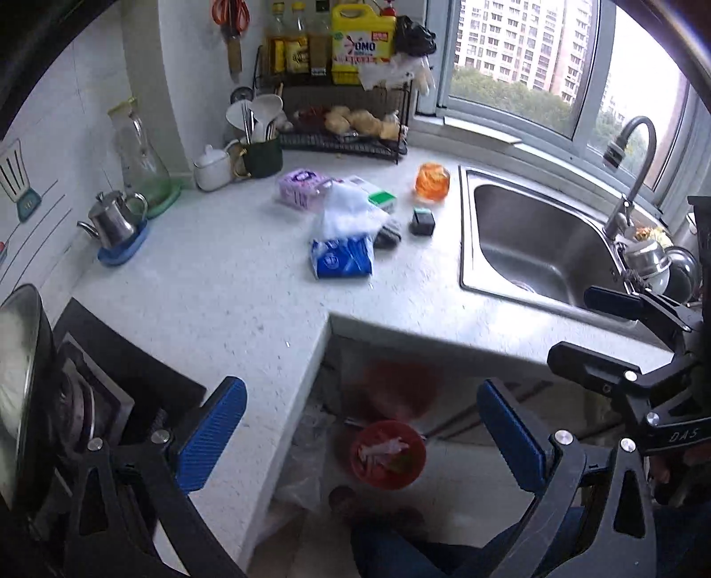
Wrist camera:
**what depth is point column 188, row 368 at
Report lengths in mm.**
I'd say 265 millimeters.

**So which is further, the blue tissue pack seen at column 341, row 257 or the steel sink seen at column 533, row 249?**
Probably the steel sink.

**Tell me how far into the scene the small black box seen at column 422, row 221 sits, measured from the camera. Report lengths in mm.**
Its depth is about 394 millimeters.

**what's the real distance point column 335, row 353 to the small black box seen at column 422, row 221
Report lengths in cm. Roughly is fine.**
About 25 centimeters apart.

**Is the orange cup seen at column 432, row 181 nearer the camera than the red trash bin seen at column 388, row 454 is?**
Yes.

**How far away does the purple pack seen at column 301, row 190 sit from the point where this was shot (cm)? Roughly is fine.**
It's 40 centimeters away.

